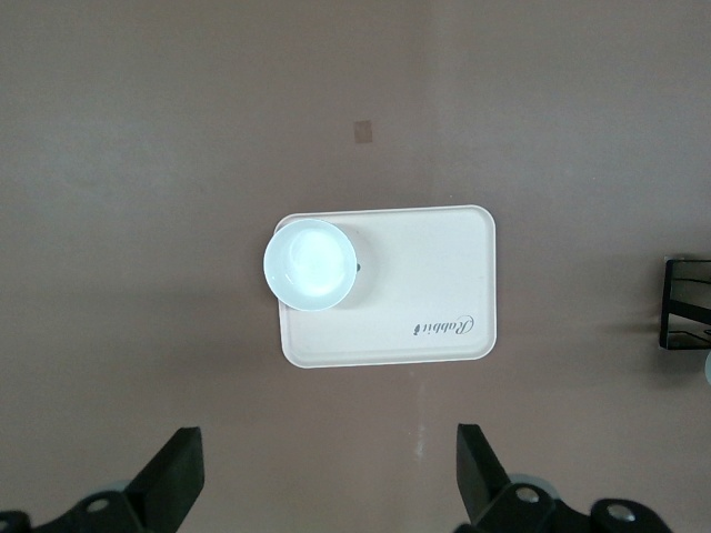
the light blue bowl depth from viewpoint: 589 millimeters
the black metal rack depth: 574 millimeters
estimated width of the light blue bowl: 121 millimeters
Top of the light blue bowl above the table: 44 millimeters
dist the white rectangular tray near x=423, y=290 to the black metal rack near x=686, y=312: 352 millimeters
